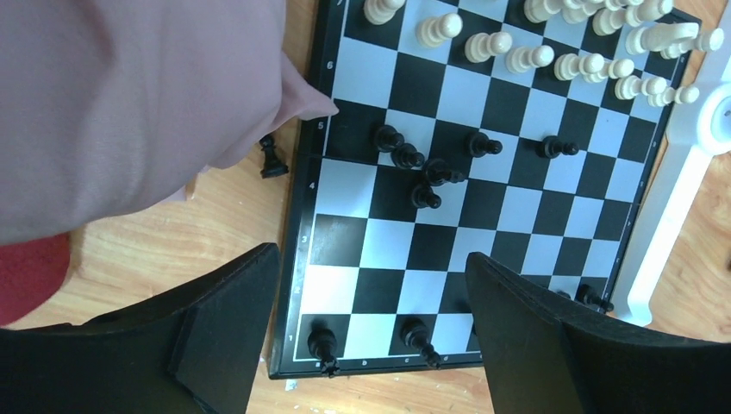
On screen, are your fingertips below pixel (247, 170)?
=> yes
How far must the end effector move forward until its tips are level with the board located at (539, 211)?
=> around 0.091 m
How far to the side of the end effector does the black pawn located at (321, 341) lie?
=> left 0.031 m
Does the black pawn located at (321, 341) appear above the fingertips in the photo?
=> no
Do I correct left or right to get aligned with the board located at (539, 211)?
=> right
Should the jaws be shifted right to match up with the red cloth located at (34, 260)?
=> no
